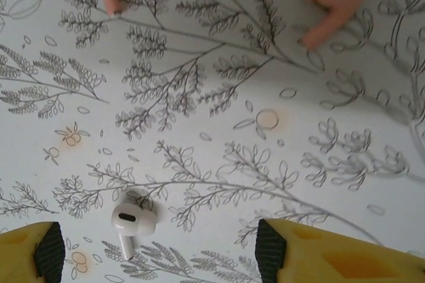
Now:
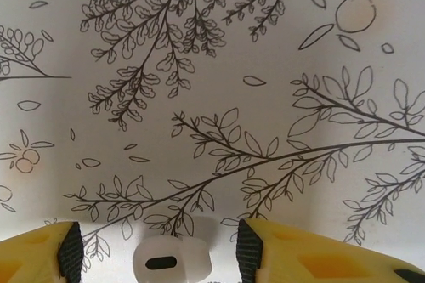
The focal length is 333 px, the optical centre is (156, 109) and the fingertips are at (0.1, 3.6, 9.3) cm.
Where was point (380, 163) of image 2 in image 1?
[264, 204]
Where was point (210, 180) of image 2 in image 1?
[168, 182]
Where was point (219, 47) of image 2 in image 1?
[191, 113]
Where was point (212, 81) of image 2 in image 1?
[183, 129]
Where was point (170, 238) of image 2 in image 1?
[137, 207]
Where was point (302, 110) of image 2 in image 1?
[227, 161]
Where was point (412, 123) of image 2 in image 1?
[286, 187]
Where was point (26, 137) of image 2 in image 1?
[76, 126]
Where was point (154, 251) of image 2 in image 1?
[125, 210]
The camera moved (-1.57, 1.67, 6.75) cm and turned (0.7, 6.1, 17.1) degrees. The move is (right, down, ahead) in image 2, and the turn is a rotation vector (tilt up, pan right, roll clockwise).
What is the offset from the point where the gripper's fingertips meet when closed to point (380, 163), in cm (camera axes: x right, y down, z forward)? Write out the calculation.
In image 1: (264, 204)
Lens distortion: small
Corrected for the turn = (264, 204) rotated by (-0.7, -6.1, -17.1) degrees = (250, 175)
Shift in x = 250 - 380 = -130 px
Pixels from centre = 250 - 156 = 94 px
Depth = (focal length · move right - pixels from centre · move ahead) / shift = (333 · (-1.57) - 94 · 6.75) / (-130) = (-522.81 - 634.5) / (-130) = -1157.31 / (-130) = 8.9 cm
Right of the camera = (x - centre x) · depth / focal length = (380 - 156) · 8.9 / 333 = 6.0 cm
Down from the camera = (y - centre y) · depth / focal length = (163 - 109) · 8.9 / 333 = 1.4 cm
From the fingertips = (right, down, depth) - fingertips = (6.0, 1.4, 8.9) - (0.1, 3.6, 9.3) = (5.9, -2.2, -0.4) cm
Is that point where the fingertips would close? no
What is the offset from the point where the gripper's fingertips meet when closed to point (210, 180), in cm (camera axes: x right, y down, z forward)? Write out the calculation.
In image 1: (168, 182)
Lens distortion: small
Corrected for the turn = (168, 182) rotated by (-0.7, -6.1, -17.1) degrees = (155, 185)
Shift in x = 155 - 210 = -55 px
Pixels from centre = 155 - 156 = -1 px
Depth = (focal length · move right - pixels from centre · move ahead) / shift = (333 · (-1.57) - (-1) · 6.75) / (-55) = (-522.81 - (-6.75)) / (-55) = -516.06 / (-55) = 9.4 cm
Right of the camera = (x - centre x) · depth / focal length = (210 - 156) · 9.4 / 333 = 1.5 cm
Down from the camera = (y - centre y) · depth / focal length = (180 - 109) · 9.4 / 333 = 2.0 cm
From the fingertips = (right, down, depth) - fingertips = (1.5, 2.0, 9.4) - (0.1, 3.6, 9.3) = (1.4, -1.6, 0.1) cm
Is that point where the fingertips would close? maybe
